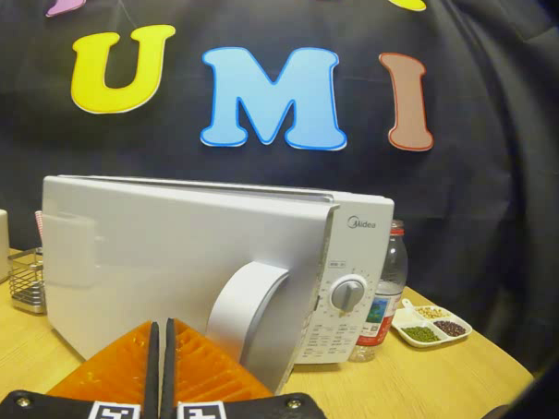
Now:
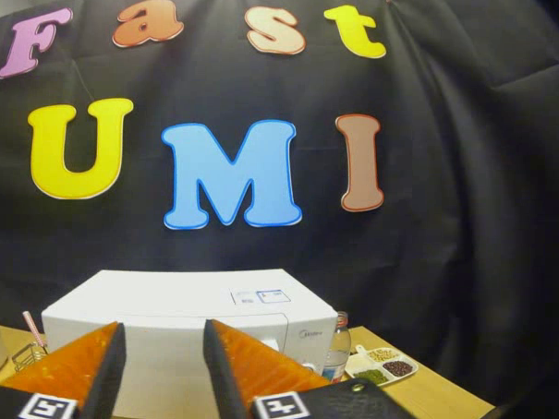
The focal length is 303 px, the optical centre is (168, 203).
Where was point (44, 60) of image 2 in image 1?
out of view
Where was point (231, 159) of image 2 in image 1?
[272, 79]
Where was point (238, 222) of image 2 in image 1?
[279, 142]
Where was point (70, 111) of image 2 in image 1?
[114, 37]
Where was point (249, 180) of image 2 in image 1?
[291, 100]
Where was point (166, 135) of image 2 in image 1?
[207, 56]
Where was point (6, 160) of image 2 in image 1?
[48, 82]
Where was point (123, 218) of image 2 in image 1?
[159, 134]
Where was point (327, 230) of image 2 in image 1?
[376, 162]
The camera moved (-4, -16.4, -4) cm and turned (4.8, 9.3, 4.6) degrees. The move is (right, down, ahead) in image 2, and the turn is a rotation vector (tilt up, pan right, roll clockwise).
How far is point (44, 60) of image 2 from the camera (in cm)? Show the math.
Same point in image 1: out of view, so can't triangulate
Depth by eye ≈ 81.9 cm
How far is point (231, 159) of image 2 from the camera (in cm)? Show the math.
Same point in image 1: (272, 79)
Lens distortion: too large to triangulate
Depth by eye ≈ 71.6 cm
